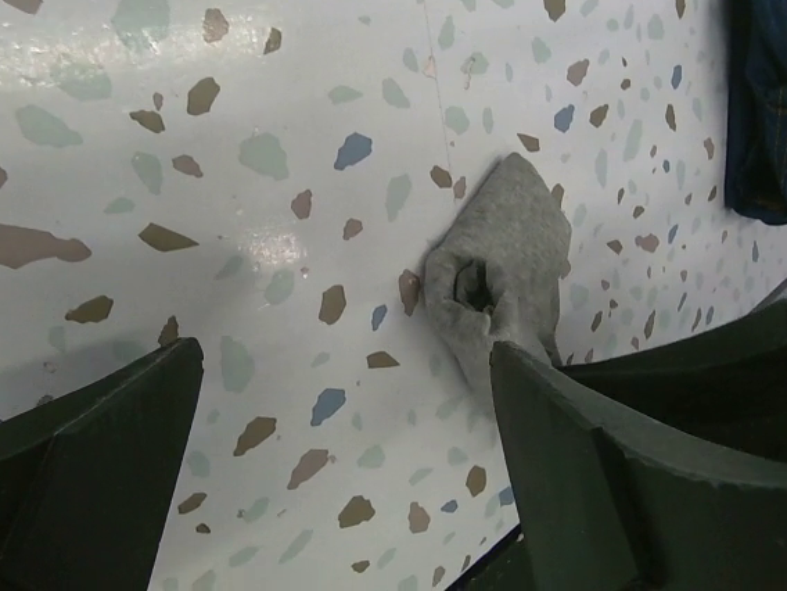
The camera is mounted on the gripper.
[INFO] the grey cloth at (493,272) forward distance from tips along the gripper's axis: 7.9 centimeters
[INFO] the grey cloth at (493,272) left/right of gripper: right
